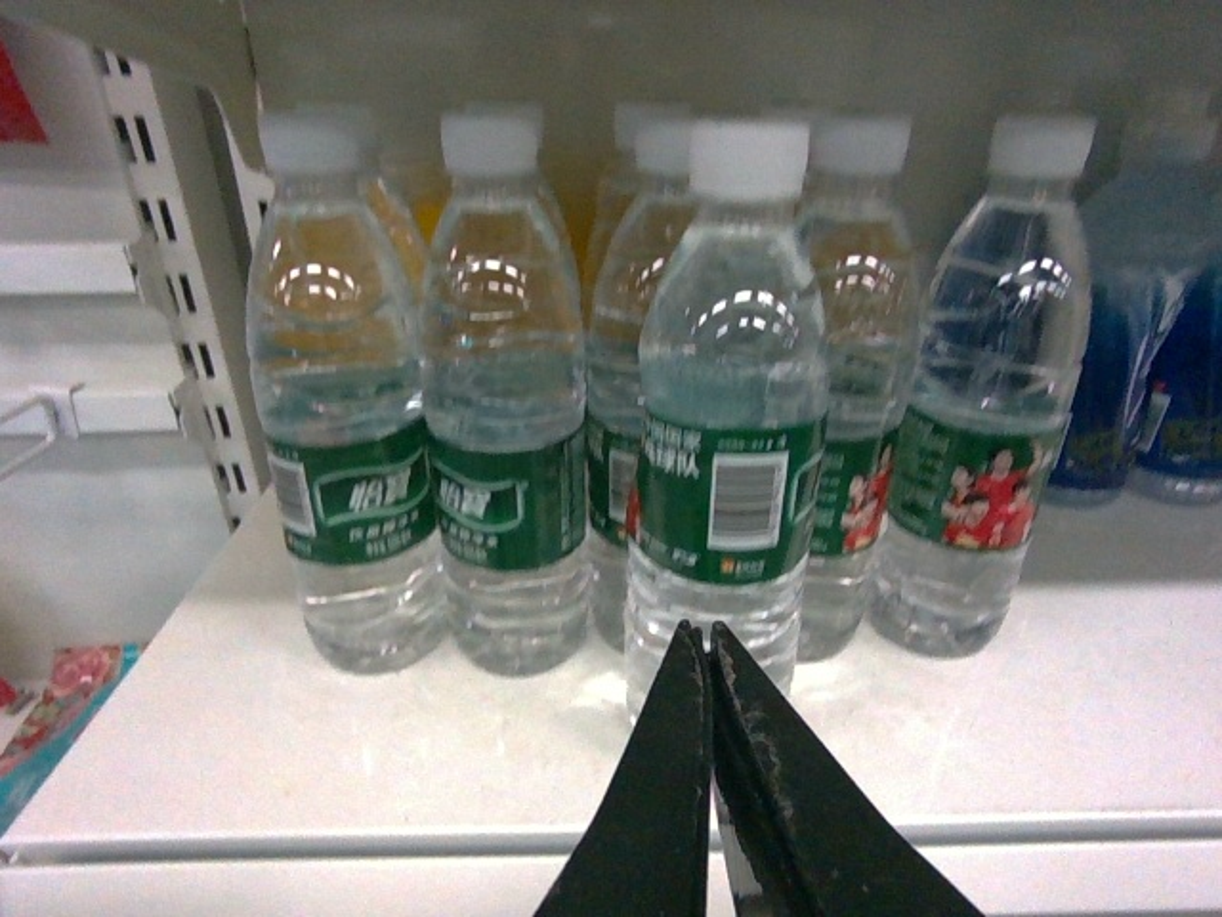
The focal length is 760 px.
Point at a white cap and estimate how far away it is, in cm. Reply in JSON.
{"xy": [749, 161], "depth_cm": 19.6}
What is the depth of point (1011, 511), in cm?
30.6
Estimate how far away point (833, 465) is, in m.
0.289
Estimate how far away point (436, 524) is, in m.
0.325
